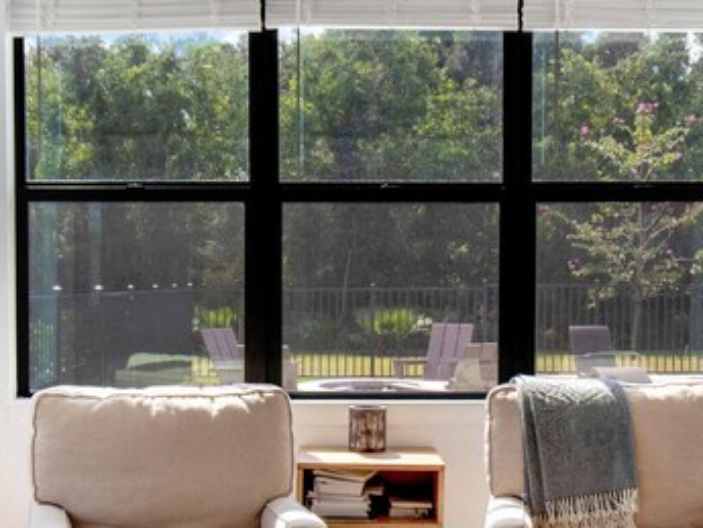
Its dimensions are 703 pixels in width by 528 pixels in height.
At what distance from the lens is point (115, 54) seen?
3779 millimetres

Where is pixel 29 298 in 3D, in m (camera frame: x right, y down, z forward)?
(-1.19, 0.13, 3.85)

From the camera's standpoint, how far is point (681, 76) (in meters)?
3.71

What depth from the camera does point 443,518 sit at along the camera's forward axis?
350 centimetres

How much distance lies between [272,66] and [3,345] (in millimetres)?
1417

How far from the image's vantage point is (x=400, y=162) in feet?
12.3

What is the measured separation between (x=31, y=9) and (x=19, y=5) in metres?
0.05

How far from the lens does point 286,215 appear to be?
3.77m

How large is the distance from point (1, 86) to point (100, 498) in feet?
5.13

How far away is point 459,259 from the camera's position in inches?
148

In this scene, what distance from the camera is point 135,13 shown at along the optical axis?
12.1 feet

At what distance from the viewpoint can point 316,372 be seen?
3791 millimetres

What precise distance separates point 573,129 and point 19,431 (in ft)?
7.58

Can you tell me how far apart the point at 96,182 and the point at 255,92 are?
2.20ft

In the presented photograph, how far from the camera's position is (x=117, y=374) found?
383cm

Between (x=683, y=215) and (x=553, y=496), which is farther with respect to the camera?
(x=683, y=215)

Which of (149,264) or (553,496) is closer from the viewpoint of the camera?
(553,496)

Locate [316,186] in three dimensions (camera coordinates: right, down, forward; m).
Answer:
(-0.13, -0.28, 3.76)

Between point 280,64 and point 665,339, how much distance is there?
1.74 m

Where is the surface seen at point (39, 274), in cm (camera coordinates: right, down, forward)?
(-115, 4, 384)

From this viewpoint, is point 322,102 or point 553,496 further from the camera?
point 322,102
